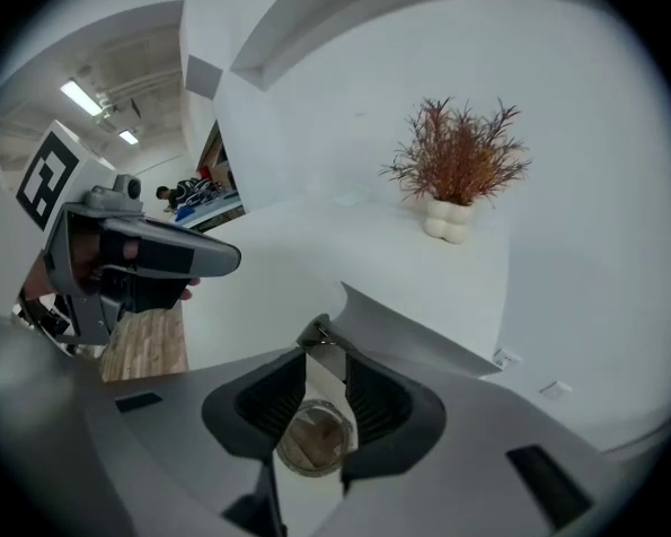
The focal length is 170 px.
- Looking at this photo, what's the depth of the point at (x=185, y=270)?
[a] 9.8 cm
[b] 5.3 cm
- [a]
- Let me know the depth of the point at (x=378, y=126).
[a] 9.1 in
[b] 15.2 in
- [b]
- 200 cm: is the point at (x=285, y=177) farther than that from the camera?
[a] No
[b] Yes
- [a]
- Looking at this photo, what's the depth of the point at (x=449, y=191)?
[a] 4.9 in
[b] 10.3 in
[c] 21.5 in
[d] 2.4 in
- [b]
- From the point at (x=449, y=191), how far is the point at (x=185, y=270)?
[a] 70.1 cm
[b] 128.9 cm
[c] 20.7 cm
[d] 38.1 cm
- [d]
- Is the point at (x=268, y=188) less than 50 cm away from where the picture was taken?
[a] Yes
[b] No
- [b]
